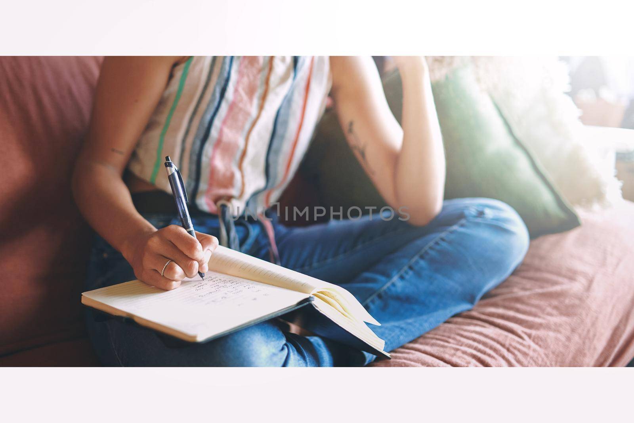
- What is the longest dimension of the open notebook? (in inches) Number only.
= 11.1
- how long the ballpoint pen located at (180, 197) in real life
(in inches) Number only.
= 4.9
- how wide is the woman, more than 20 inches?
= nope
